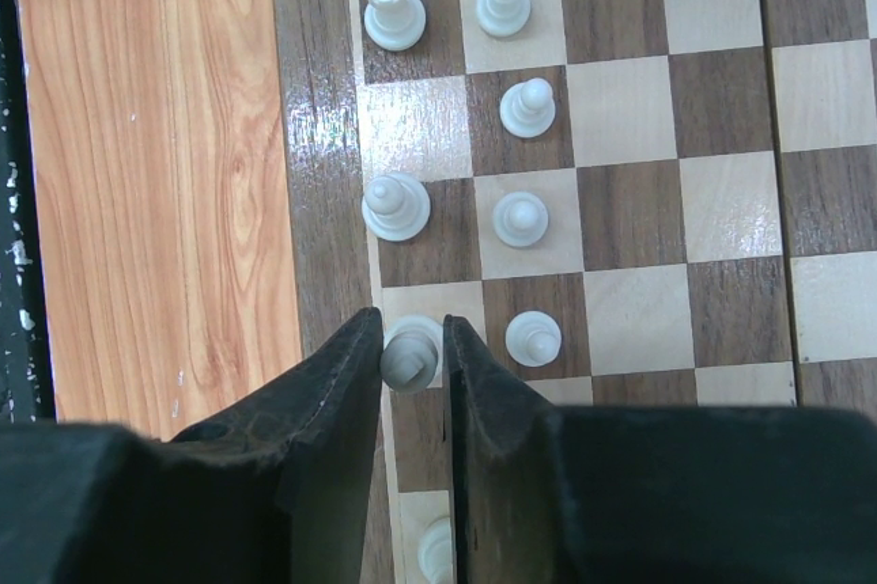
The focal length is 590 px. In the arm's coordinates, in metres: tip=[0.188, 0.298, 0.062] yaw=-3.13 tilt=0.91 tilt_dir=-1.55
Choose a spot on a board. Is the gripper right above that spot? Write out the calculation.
Board: pixel (696, 265)
Spot straight below the gripper: (414, 318)
Error right in the image ≈ 0.082 m
Error up in the image ≈ 0.015 m
Image right, in the arm's axes = (cos(yaw), sin(yaw)) = (cos(-3.13), sin(-3.13)) = (-1.000, -0.012)
Image up, in the arm's axes = (-sin(yaw), cos(yaw)) = (0.012, -1.000)
Move = error right × image right + error up × image up = 0.082 × (-1.000, -0.012) + 0.015 × (0.012, -1.000) = (-0.082, -0.016) m
Target = tip + move = (0.188, 0.298) + (-0.082, -0.016) = (0.106, 0.282) m
Length of the move = √((-0.082)² + (-0.016)²) = 0.084 m
Lined up (within 0.02 m)? 0.084 ≥ 0.02, so no
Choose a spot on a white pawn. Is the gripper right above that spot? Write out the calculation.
White pawn: pixel (505, 0)
Spot straight below the gripper: (414, 318)
Error right in the image ≈ 0.026 m
Error up in the image ≈ 0.087 m
Image right, in the arm's axes = (cos(yaw), sin(yaw)) = (cos(-3.13), sin(-3.13)) = (-1.000, -0.012)
Image up, in the arm's axes = (-sin(yaw), cos(yaw)) = (0.012, -1.000)
Move = error right × image right + error up × image up = 0.026 × (-1.000, -0.012) + 0.087 × (0.012, -1.000) = (-0.025, -0.087) m
Target = tip + move = (0.188, 0.298) + (-0.025, -0.087) = (0.163, 0.211) m
Length of the move = √((-0.025)² + (-0.087)²) = 0.091 m
Lined up (within 0.02 m)? 0.091 ≥ 0.02, so no
